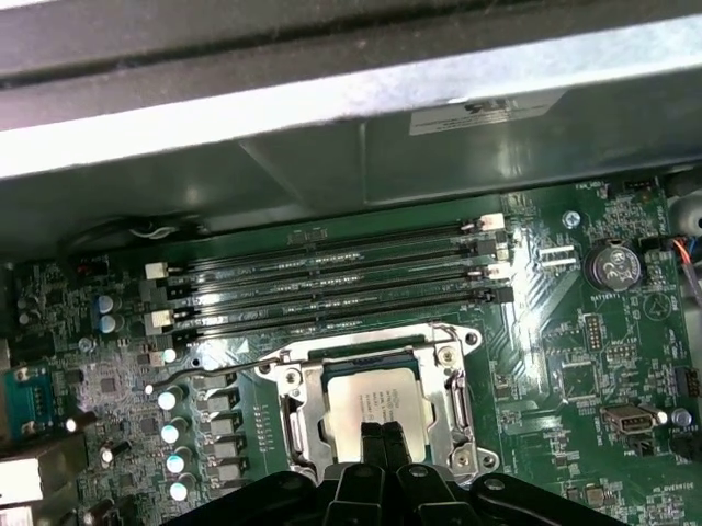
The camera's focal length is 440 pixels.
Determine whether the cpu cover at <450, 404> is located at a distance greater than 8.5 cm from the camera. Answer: yes
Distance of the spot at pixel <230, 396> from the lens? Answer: The camera is 19.5 cm from the spot at pixel <230, 396>.
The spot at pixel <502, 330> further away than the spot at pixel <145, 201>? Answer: yes
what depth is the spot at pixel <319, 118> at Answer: The spot at pixel <319, 118> sits about 4.9 cm away.
